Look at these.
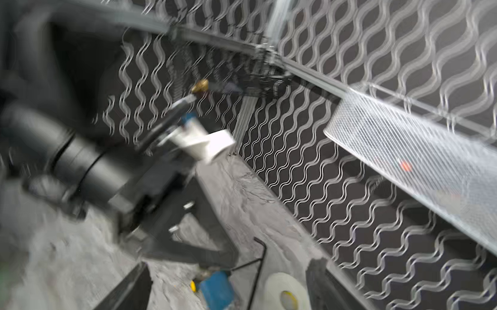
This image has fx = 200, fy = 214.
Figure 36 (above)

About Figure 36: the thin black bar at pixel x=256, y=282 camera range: 46.1 centimeters.
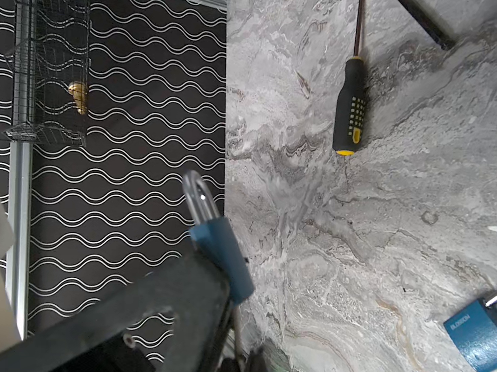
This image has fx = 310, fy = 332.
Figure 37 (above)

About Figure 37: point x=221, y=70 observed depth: 77.5 centimeters.
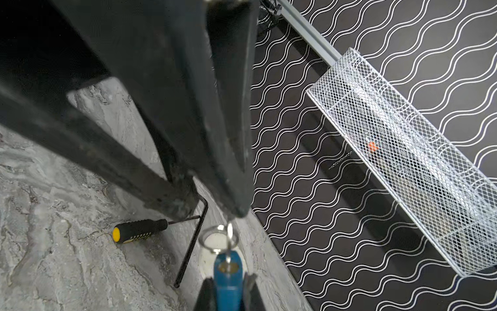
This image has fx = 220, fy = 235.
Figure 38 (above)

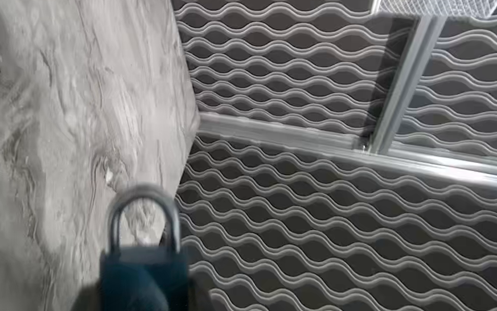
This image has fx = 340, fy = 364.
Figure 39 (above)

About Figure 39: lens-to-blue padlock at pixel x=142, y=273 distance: 8.8 centimeters.
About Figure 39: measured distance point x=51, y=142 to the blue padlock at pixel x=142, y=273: 31.6 centimeters.
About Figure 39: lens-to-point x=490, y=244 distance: 77.6 centimeters.
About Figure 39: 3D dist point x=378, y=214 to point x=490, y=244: 16.5 centimeters.
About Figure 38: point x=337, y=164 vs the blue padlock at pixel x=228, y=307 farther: Point x=337, y=164.
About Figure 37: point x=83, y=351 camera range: 8.1 centimeters.
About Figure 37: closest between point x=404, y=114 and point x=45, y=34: Point x=404, y=114.
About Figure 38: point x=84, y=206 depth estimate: 30.1 centimeters.
